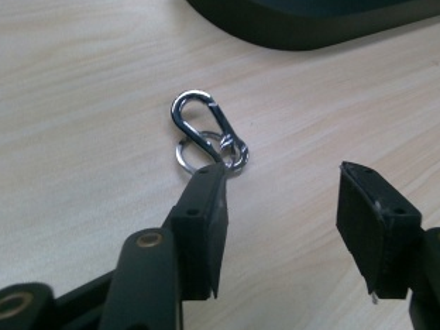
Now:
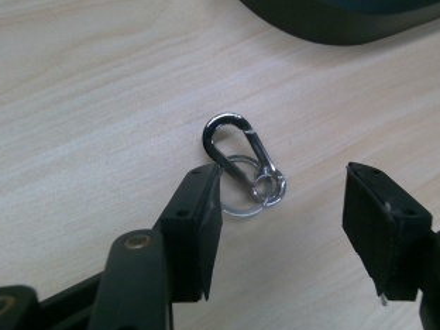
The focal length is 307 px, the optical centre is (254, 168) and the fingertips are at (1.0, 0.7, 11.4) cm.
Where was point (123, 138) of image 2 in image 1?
[102, 116]
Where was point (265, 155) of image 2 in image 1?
[228, 124]
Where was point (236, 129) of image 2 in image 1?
[202, 105]
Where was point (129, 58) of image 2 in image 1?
[108, 56]
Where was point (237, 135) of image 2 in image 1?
[204, 114]
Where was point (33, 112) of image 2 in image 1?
[20, 94]
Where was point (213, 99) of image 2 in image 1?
[182, 87]
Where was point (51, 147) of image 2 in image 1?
[35, 122]
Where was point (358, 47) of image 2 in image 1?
[306, 52]
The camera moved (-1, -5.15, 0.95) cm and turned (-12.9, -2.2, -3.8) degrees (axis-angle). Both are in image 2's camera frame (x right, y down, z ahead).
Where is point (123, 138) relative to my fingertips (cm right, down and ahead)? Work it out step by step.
Match in image 1: (102, 116)
Lens distortion: small
Without the rotation = (102, 116) rotated by (12.9, 2.2, 3.8) degrees = (113, 32)
Shift in y = 32 - 138 = -106 px
Pixels from centre = 32 - 168 = -136 px
Depth = (focal length * move down - pixels from centre * move ahead) / shift = (307 * (-5.15) - (-136) * 0.95) / (-106) = (-1581.05 - (-129.2)) / (-106) = -1451.85 / (-106) = 13.7 cm
Right of the camera = (x - centre x) * depth / focal length = (123 - 254) * 13.7 / 307 = -5.8 cm
Down from the camera = (y - centre y) * depth / focal length = (138 - 168) * 13.7 / 307 = -1.3 cm
Offset = (right, down, depth) - fingertips = (-5.8, -1.3, 13.7) - (1.0, 0.7, 11.4) = (-6.8, -2.0, 2.3) cm
Between the fingers? no
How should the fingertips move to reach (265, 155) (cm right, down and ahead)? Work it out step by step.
Match in image 1: (228, 124)
Lens distortion: small
Without the rotation = (228, 124) rotated by (12.9, 2.2, 3.8) degrees = (244, 49)
Shift in y = 49 - 155 = -106 px
Pixels from centre = 49 - 168 = -119 px
Depth = (focal length * move down - pixels from centre * move ahead) / shift = (307 * (-5.15) - (-119) * 0.95) / (-106) = (-1581.05 - (-113.05)) / (-106) = -1468 / (-106) = 13.8 cm
Right of the camera = (x - centre x) * depth / focal length = (265 - 254) * 13.8 / 307 = 0.5 cm
Down from the camera = (y - centre y) * depth / focal length = (155 - 168) * 13.8 / 307 = -0.6 cm
Offset = (right, down, depth) - fingertips = (0.5, -0.6, 13.8) - (1.0, 0.7, 11.4) = (-0.5, -1.3, 2.4) cm
Between the fingers? no
